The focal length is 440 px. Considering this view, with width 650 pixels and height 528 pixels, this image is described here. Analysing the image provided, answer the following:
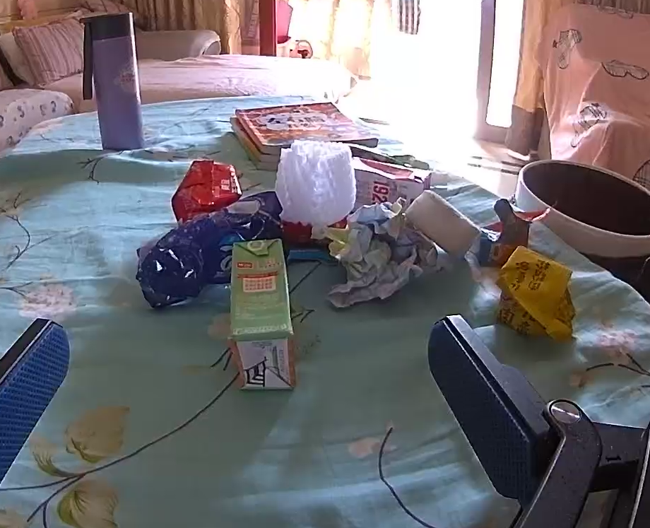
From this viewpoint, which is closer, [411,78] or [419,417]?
[419,417]

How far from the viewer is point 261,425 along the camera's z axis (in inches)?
8.59

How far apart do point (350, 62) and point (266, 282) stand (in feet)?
12.407

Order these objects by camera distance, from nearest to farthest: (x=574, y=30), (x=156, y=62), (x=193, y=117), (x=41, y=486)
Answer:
(x=41, y=486), (x=193, y=117), (x=574, y=30), (x=156, y=62)

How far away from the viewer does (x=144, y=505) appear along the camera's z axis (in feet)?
0.550

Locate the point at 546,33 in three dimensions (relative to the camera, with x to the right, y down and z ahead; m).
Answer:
(1.128, -1.027, 1.698)

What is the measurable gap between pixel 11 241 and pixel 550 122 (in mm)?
1891

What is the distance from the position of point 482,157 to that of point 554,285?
2.049 meters

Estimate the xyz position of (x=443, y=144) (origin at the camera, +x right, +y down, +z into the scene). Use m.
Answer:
(0.659, -0.621, 2.255)

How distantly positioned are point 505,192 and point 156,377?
1.806 meters

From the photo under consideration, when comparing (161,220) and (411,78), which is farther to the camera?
(411,78)

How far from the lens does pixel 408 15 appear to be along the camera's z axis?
3199 millimetres

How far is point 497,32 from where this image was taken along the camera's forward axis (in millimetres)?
2013

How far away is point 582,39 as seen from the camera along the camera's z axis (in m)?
1.435

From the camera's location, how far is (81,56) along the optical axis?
183.5cm

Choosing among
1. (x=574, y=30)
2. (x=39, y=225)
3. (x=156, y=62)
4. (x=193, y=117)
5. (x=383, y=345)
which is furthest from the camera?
(x=156, y=62)

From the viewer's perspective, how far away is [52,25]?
1.690 meters

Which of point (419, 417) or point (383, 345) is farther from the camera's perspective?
point (383, 345)

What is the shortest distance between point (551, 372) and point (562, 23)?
6.581 feet

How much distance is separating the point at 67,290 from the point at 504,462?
12.40 inches

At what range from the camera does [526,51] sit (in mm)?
1849

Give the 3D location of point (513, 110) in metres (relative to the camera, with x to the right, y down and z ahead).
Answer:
(1.025, -0.752, 2.054)

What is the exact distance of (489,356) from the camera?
94 mm
